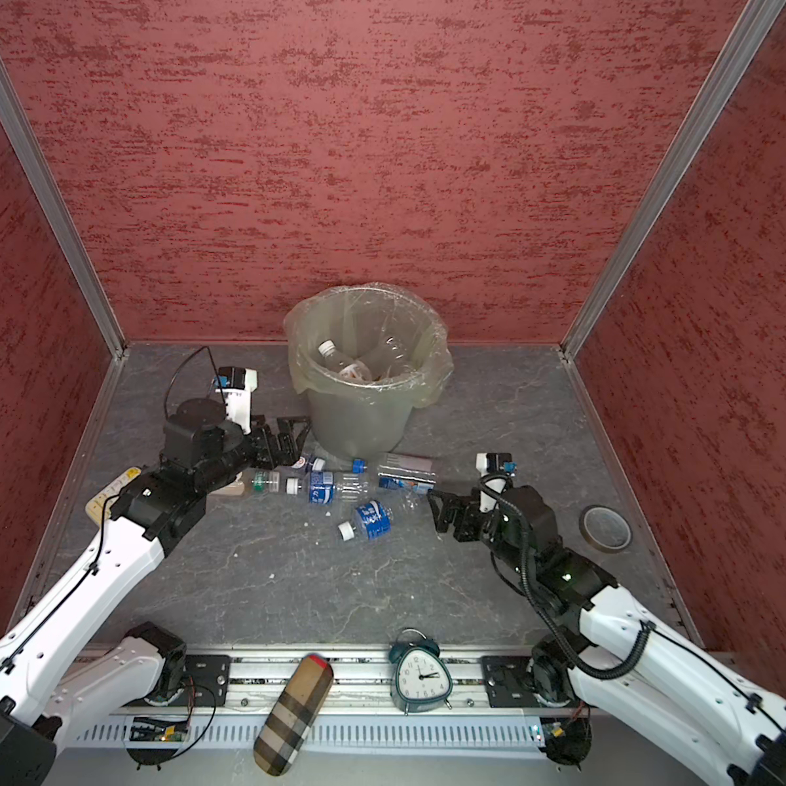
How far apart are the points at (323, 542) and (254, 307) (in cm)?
59.4
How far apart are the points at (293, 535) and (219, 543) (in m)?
0.144
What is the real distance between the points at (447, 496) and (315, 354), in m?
0.409
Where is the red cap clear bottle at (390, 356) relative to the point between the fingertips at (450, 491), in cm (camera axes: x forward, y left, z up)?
13.0, 8.9, 24.7
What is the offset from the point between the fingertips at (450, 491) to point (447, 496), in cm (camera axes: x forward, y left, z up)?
-9.6, 3.2, 1.3
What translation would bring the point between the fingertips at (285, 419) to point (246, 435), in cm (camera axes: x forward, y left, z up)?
-9.6, 4.6, -1.6
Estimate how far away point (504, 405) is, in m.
1.123
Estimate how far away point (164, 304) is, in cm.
118.0
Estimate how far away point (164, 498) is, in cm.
53.5
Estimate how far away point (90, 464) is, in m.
1.038
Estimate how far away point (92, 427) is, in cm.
114.4
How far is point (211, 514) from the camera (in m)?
0.948
